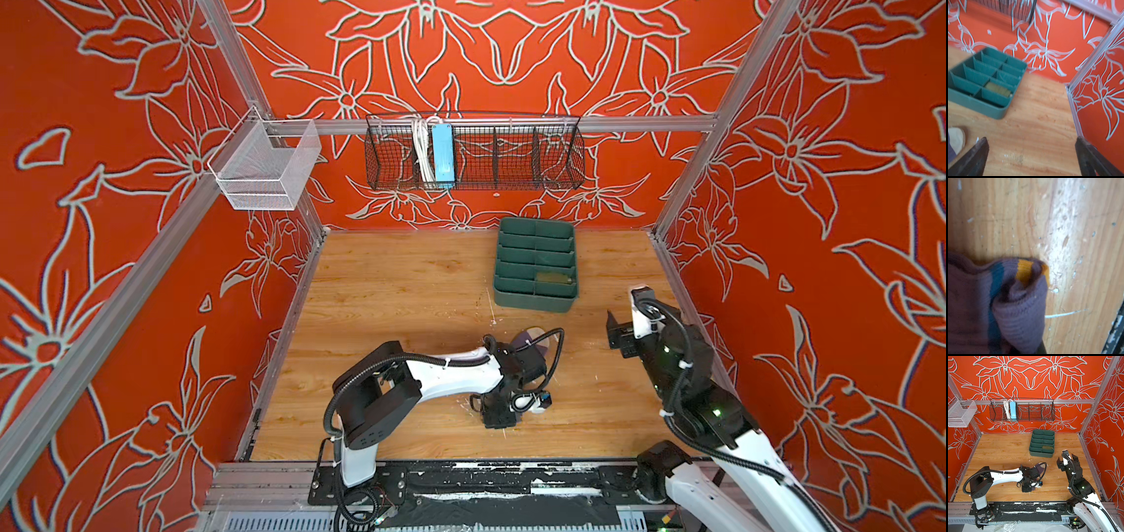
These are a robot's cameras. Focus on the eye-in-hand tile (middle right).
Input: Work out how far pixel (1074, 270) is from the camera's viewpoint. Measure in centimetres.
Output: about 8.8 cm
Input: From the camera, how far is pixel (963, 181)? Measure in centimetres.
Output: about 5.8 cm
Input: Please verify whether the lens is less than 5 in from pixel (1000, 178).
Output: yes
